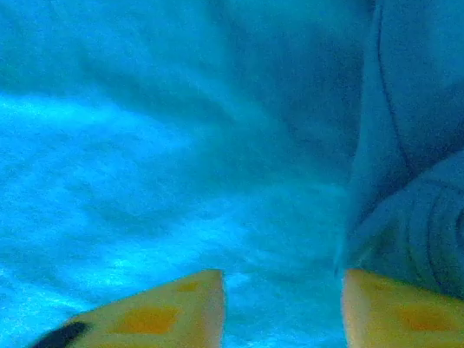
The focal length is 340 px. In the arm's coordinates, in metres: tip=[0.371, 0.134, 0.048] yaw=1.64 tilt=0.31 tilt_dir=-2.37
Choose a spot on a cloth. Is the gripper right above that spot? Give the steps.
Cloth: pixel (452, 213)
Spot straight below the gripper: (300, 238)
Offset right in the image ≈ 0.039 m
Offset up in the image ≈ 0.026 m
Image right, in the arm's axes = (cos(yaw), sin(yaw)) = (cos(1.64), sin(1.64)) = (-0.069, 0.998)
Image up, in the arm's axes = (-sin(yaw), cos(yaw)) = (-0.998, -0.069)
Move = offset right × image right + offset up × image up = 0.039 × (-0.069, 0.998) + 0.026 × (-0.998, -0.069) = (-0.029, 0.037) m
Target = tip + move = (0.371, 0.134) + (-0.029, 0.037) = (0.342, 0.171) m
Length of the move = √((-0.029)² + 0.037²) = 0.047 m
Lined up (within 0.02 m)? 0.047 ≥ 0.02, so no
